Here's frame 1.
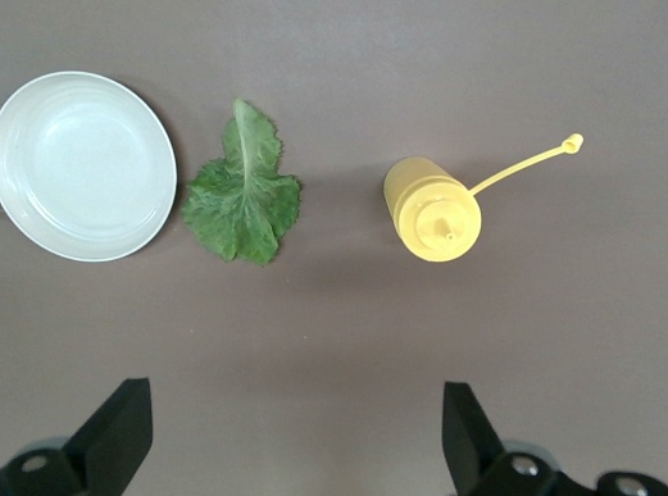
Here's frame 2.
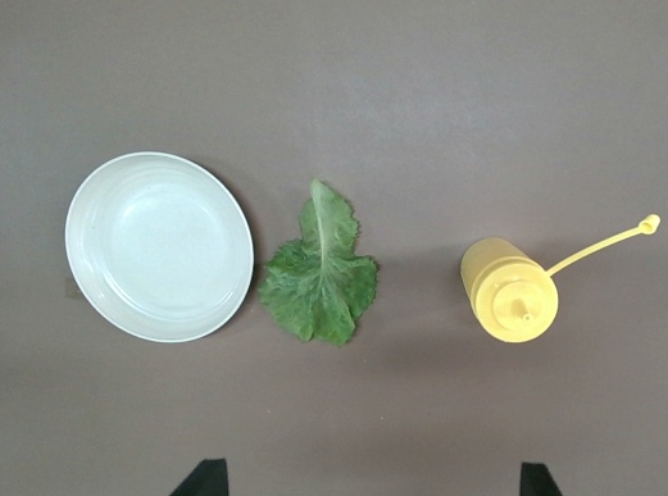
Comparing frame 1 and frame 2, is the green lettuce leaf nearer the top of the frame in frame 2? no
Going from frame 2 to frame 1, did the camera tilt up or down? down
